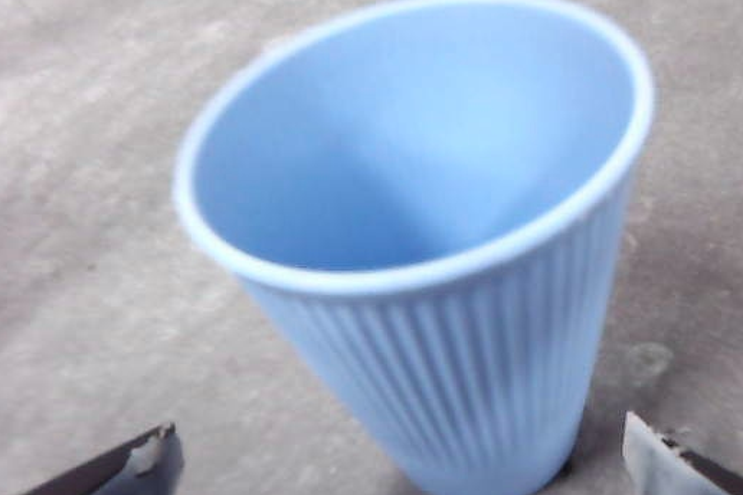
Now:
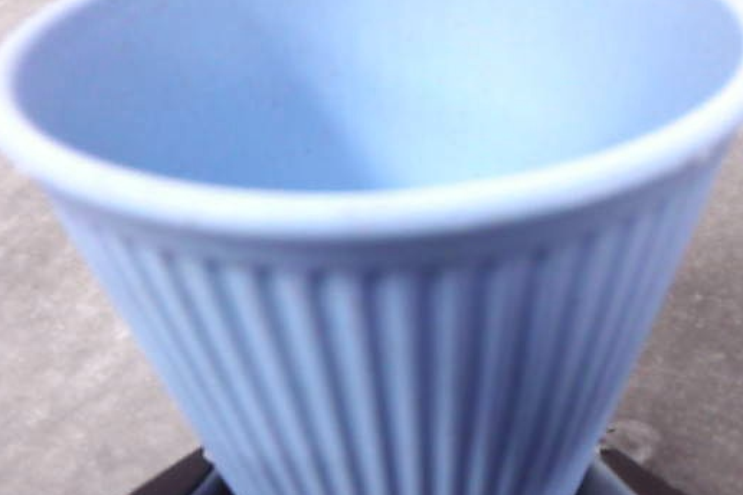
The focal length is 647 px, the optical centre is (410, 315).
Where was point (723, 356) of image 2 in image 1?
[728, 292]
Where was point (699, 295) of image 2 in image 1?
[711, 244]
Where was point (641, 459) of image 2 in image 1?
[657, 371]
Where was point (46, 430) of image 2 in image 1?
[180, 345]
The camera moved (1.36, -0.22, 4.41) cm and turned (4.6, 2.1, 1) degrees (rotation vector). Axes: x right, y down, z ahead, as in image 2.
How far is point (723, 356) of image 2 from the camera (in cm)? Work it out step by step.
Match in image 1: (728, 292)
Lens distortion: small
Without the rotation = (728, 292) rotated by (-4.6, -2.1, -1) degrees = (699, 339)
Parallax in x = 699 - 723 = -24 px
Pixels from centre = 699 - 410 = 289 px
Depth = (focal length · move right - pixels from centre · move ahead) / parallax = (647 · 1.36 - 289 · 4.41) / (-24) = (879.92 - 1274.49) / (-24) = -394.57 / (-24) = 16.4 cm
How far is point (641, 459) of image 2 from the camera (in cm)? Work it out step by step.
Match in image 1: (657, 371)
Lens distortion: small
Without the rotation = (657, 371) rotated by (-4.6, -2.1, -1) degrees = (634, 419)
Parallax in y = 419 - 459 = -40 px
Pixels from centre = 419 - 315 = 104 px
Depth = (focal length · move down - pixels from centre · move ahead) / parallax = (647 · (-0.22) - 104 · 4.41) / (-40) = (-142.34 - 458.64) / (-40) = -600.98 / (-40) = 15.0 cm
